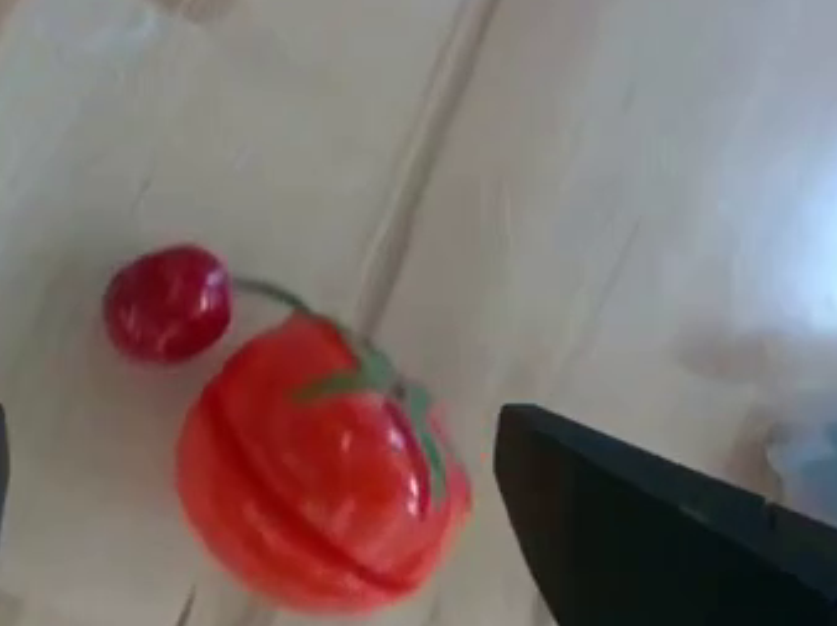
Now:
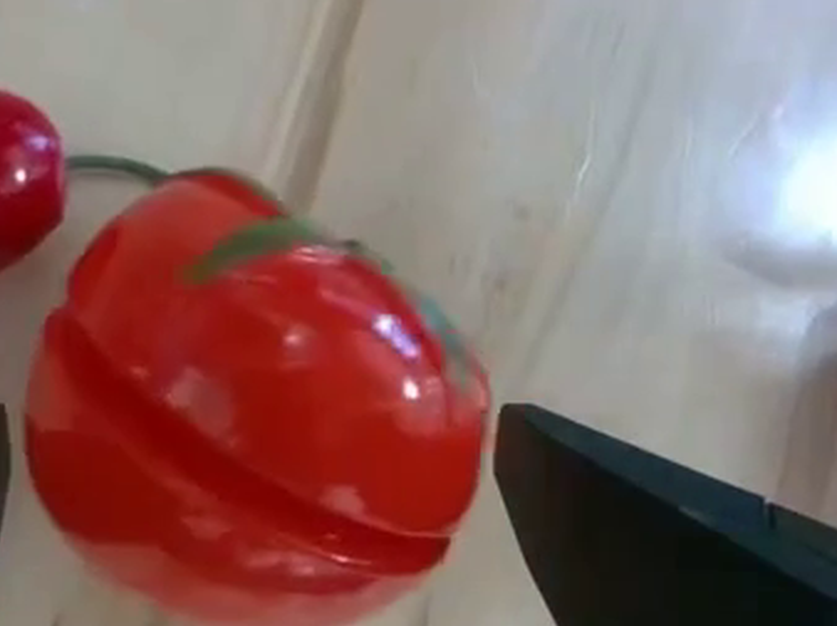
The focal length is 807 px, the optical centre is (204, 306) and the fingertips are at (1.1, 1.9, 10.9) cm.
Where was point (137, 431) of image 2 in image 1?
[248, 482]
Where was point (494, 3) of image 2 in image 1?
[529, 169]
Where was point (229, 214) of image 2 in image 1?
[322, 360]
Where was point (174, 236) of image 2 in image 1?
[287, 368]
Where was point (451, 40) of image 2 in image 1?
[495, 196]
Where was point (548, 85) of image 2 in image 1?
[562, 235]
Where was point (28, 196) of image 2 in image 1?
[207, 319]
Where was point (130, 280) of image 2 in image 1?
[256, 390]
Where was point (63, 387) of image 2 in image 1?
[208, 446]
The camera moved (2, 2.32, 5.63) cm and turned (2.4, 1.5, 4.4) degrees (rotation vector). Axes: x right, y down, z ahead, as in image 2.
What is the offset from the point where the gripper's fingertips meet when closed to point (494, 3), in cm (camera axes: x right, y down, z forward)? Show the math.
Match in image 1: (529, 169)
Lens distortion: small
Without the rotation = (529, 169) rotated by (-2.4, -1.5, -4.4) degrees = (493, 181)
Parallax in y = 181 − 3 = 178 px
Pixels from centre = 181 − 306 = -125 px
Depth = (focal length × move down − pixels from centre × move ahead) ÷ parallax = (807 × 2.32 − (-125) × 5.63) ÷ 178 = (1872.24 − (-703.75)) ÷ 178 = 2575.99 ÷ 178 = 14.5 cm
Right of the camera = (x − centre x) × depth ÷ focal length = (494 − 204) × 14.5 ÷ 807 = 5.2 cm
Down from the camera = (y − centre y) × depth ÷ focal length = (3 − 306) × 14.5 ÷ 807 = -5.4 cm
Offset = (right, down, depth) − fingertips = (5.2, -5.4, 14.5) − (1.1, 1.9, 10.9) = (4.1, -7.3, 3.6) cm
Between the fingers? no
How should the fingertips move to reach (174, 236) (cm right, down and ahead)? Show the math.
Match in image 1: (287, 368)
Lens distortion: small
Without the rotation = (287, 368) rotated by (-2.4, -1.5, -4.4) degrees = (272, 396)
Parallax in y = 396 − 236 = 160 px
Pixels from centre = 396 − 306 = 90 px
Depth = (focal length × move down − pixels from centre × move ahead) ÷ parallax = (807 × 2.32 − 90 × 5.63) ÷ 160 = (1872.24 − 506.7) ÷ 160 = 1365.54 ÷ 160 = 8.5 cm
Right of the camera = (x − centre x) × depth ÷ focal length = (174 − 204) × 8.5 ÷ 807 = -0.3 cm
Down from the camera = (y − centre y) × depth ÷ focal length = (236 − 306) × 8.5 ÷ 807 = -0.7 cm
Offset = (right, down, depth) − fingertips = (-0.3, -0.7, 8.5) − (1.1, 1.9, 10.9) = (-1.4, -2.6, -2.4) cm
Between the fingers? no
